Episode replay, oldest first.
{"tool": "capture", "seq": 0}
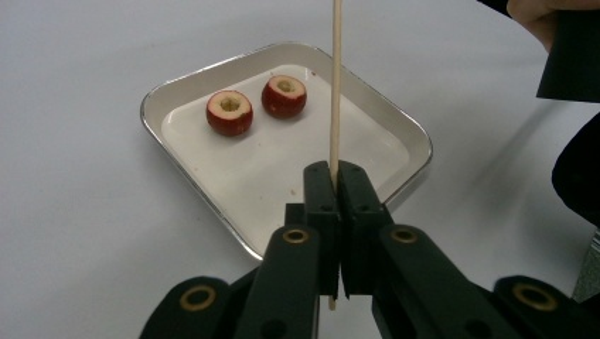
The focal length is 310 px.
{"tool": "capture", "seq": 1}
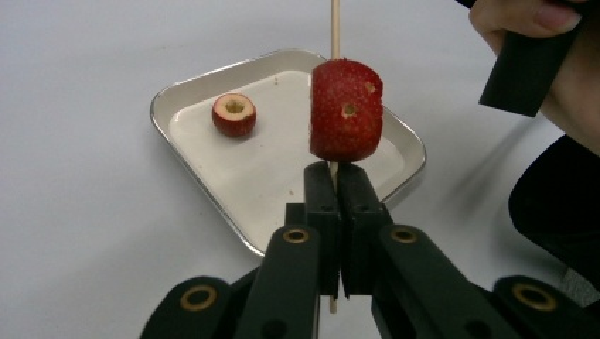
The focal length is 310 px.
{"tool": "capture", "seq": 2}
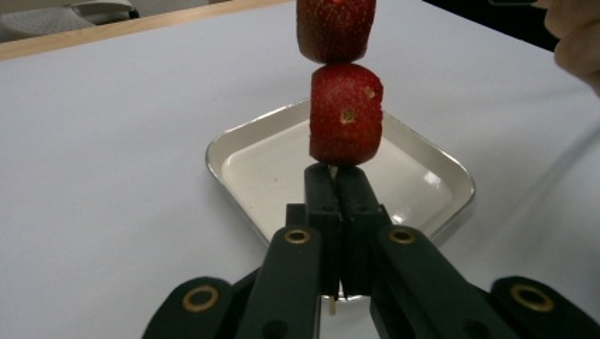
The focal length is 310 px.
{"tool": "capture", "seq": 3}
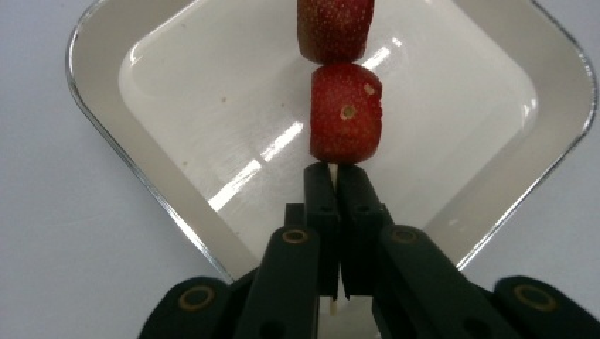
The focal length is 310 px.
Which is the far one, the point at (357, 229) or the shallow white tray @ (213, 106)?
the shallow white tray @ (213, 106)
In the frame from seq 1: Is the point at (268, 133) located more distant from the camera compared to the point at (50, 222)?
yes
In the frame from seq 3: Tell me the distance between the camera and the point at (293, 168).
117 millimetres
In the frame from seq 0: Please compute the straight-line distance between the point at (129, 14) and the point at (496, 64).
366 millimetres
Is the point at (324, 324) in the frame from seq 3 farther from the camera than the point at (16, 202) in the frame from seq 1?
no
